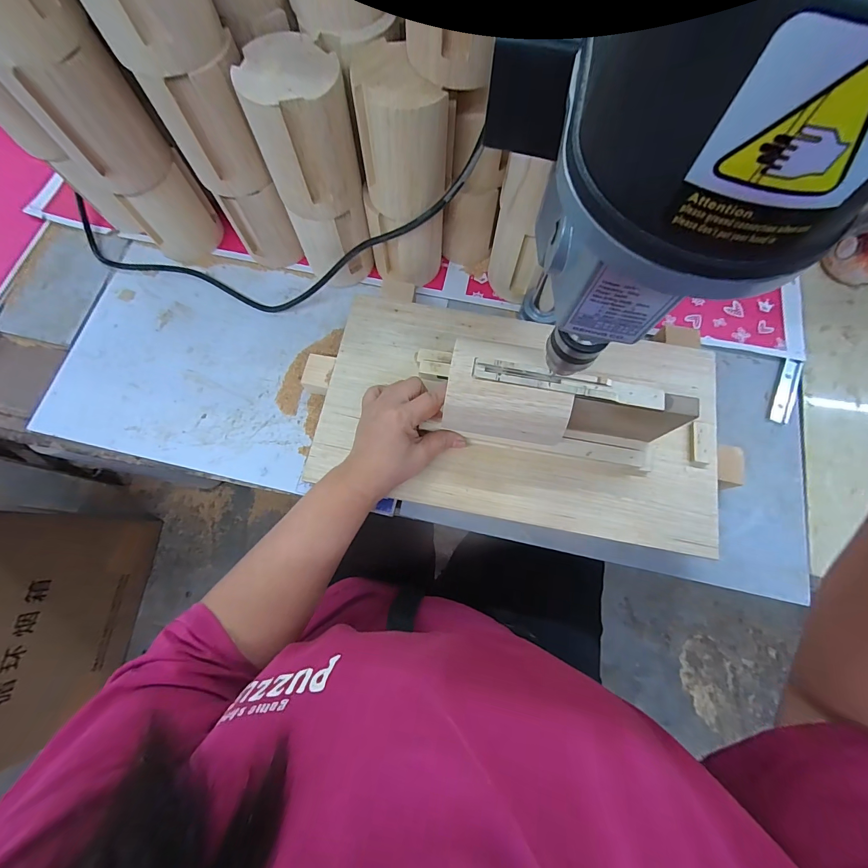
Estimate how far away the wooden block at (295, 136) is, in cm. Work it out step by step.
Edges: (266, 34), (341, 215)
True size ≈ 16.7 cm
Size in the image = √((341 - 266)² + (215 - 34)²) = 196 px
Focal length ≈ 380 px
Depth = focal length · true size / size in the image = 380 · 16.7 / 196 = 32.4 cm
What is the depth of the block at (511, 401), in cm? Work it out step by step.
Edges: (446, 386), (573, 404)
True size ≈ 10.3 cm
Size in the image = √((573 - 446)² + (404 - 386)²) = 128 px
Depth = focal length · true size / size in the image = 380 · 10.3 / 128 = 30.6 cm
